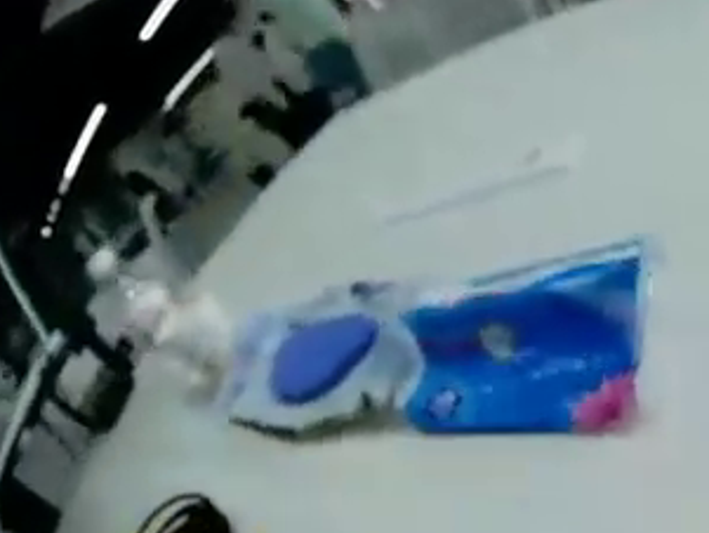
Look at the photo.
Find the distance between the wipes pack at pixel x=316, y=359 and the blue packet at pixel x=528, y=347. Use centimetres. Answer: 17.1 centimeters
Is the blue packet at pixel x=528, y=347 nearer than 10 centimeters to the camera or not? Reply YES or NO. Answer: NO
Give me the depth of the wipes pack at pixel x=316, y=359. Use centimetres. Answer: 35.5 centimeters
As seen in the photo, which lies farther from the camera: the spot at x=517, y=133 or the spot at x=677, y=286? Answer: the spot at x=517, y=133
